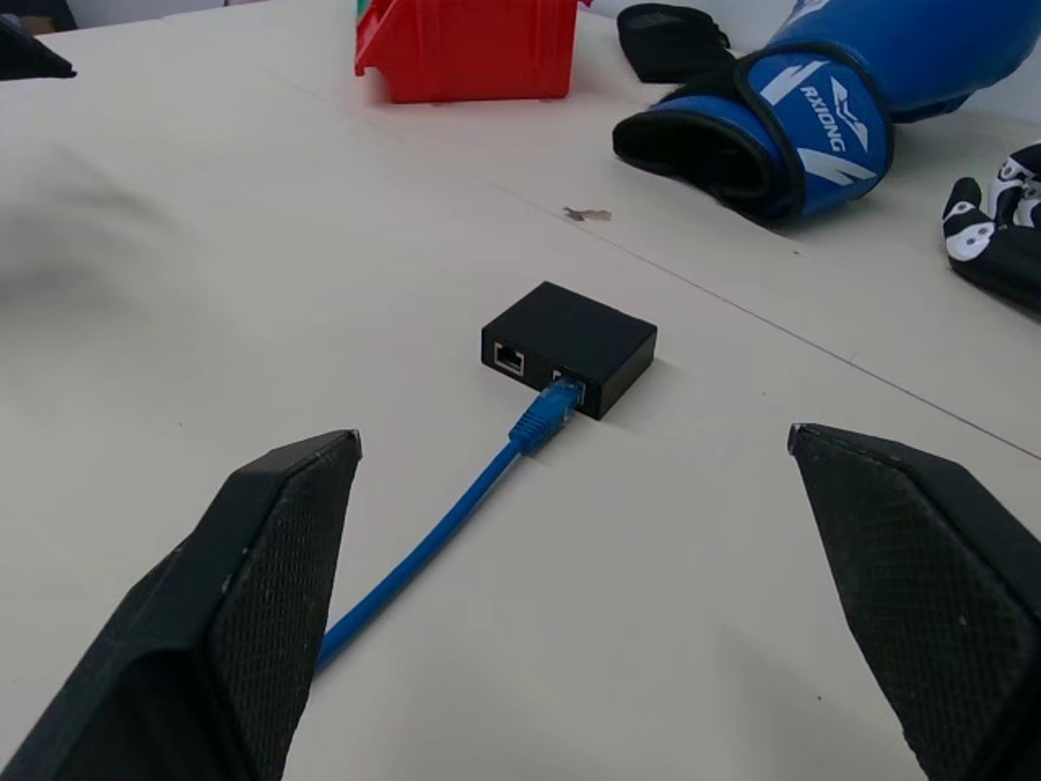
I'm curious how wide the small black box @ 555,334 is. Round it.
About 6 cm.
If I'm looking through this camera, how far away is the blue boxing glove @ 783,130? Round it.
About 33 cm.
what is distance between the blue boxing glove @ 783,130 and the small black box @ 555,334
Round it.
About 18 cm.
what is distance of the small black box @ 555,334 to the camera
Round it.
About 25 cm.
